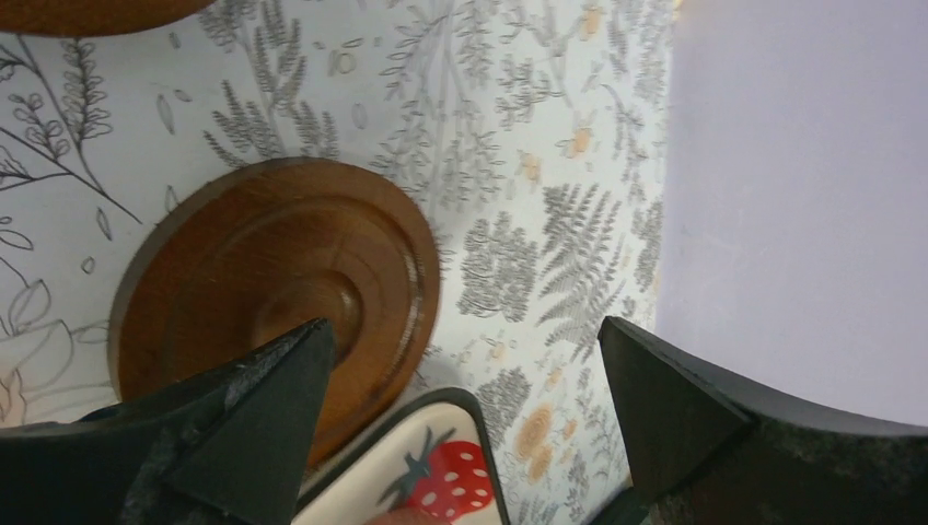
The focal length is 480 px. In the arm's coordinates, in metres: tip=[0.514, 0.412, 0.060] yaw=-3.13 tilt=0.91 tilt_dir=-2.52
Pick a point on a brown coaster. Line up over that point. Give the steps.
Brown coaster: at (294, 245)
Spot straight below the gripper: (388, 288)
Gap right in the image ≈ -0.033 m
Gap up in the image ≈ 0.026 m
Image right, in the arm's axes = (cos(yaw), sin(yaw)) = (cos(-3.13), sin(-3.13)) = (-1.000, -0.012)
Image up, in the arm's axes = (-sin(yaw), cos(yaw)) = (0.012, -1.000)
Move = gap right · image right + gap up · image up = -0.033 · (-1.000, -0.012) + 0.026 · (0.012, -1.000) = (0.033, -0.026) m
New position = tip + move = (0.514, 0.412) + (0.033, -0.026) = (0.547, 0.386) m
Distance to move = √(0.033² + (-0.026)²) = 0.042 m
Lined up to begin with (within 0.02 m)? 0.042 ≥ 0.02, so no
